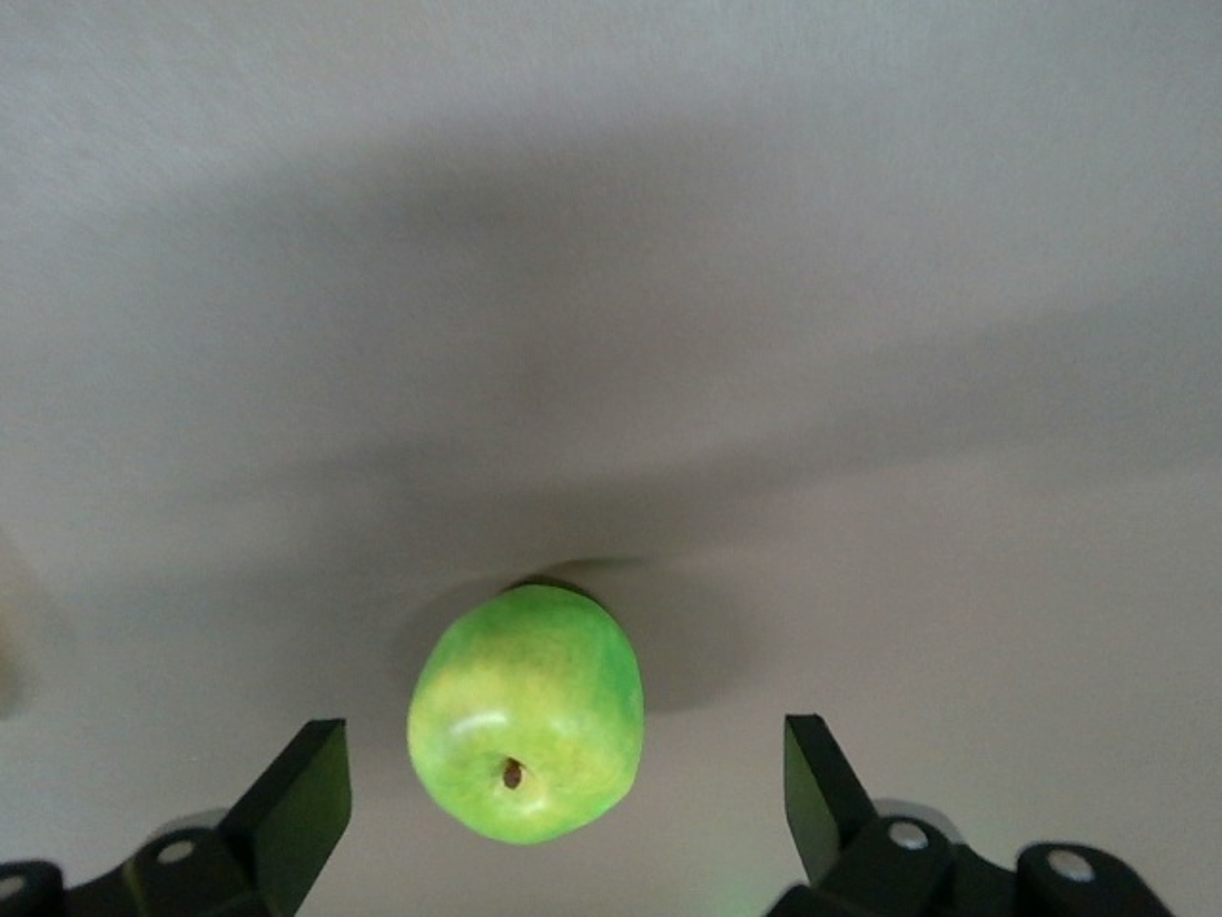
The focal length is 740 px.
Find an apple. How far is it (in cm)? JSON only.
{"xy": [526, 713], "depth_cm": 22.7}
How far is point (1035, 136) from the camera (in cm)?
19.5
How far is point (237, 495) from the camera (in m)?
0.27
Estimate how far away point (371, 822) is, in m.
0.36
